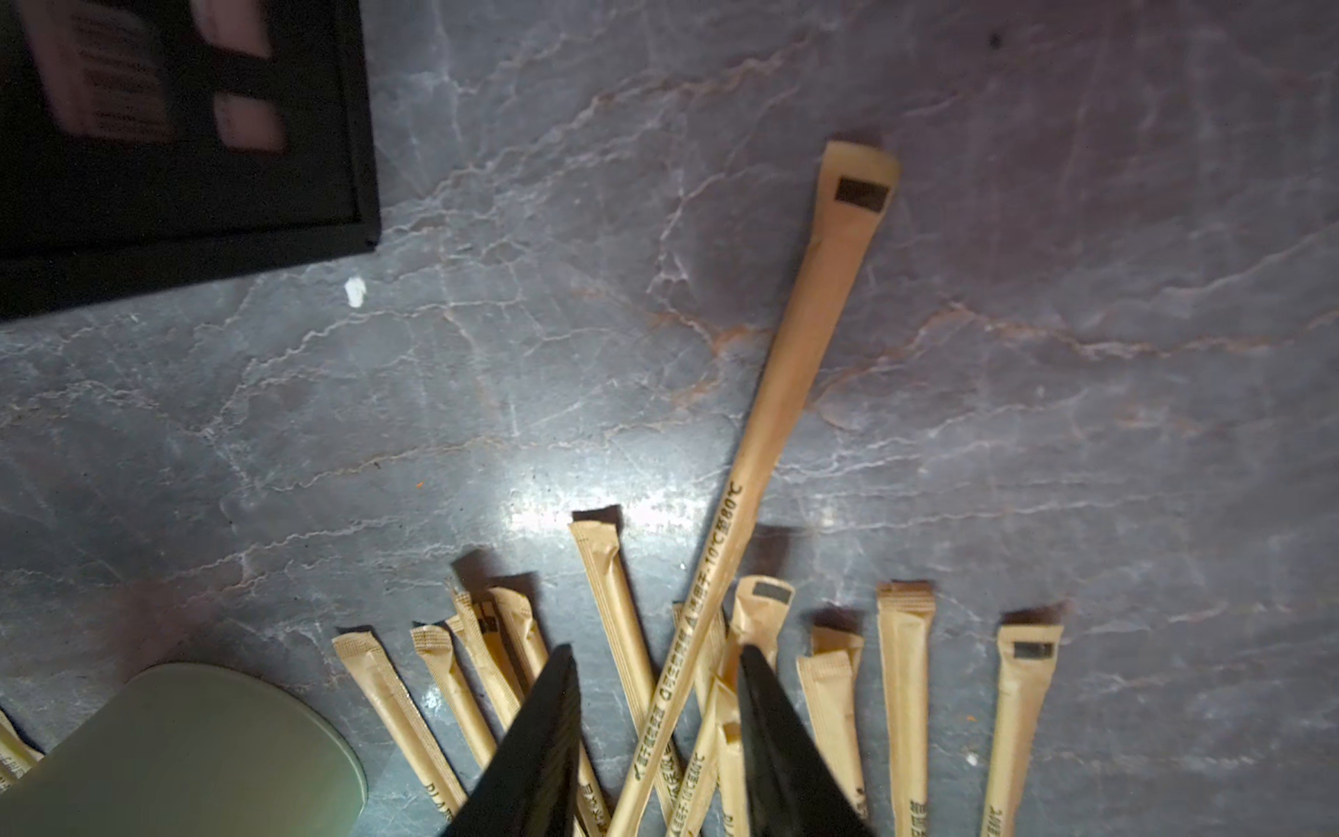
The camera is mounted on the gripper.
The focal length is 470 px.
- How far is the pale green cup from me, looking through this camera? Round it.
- Approx. 16 cm.
